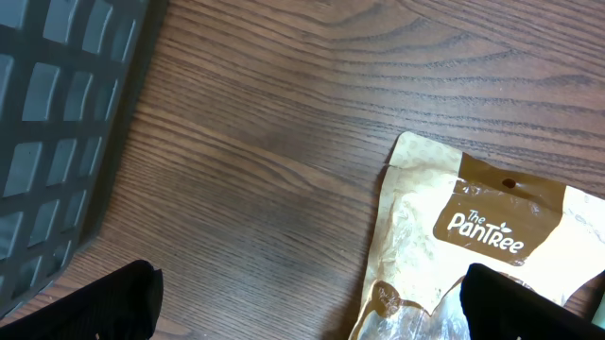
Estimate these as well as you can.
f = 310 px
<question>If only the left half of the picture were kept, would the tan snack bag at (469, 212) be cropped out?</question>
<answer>Yes.</answer>
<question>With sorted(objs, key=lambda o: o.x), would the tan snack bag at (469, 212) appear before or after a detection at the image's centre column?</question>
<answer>After.</answer>
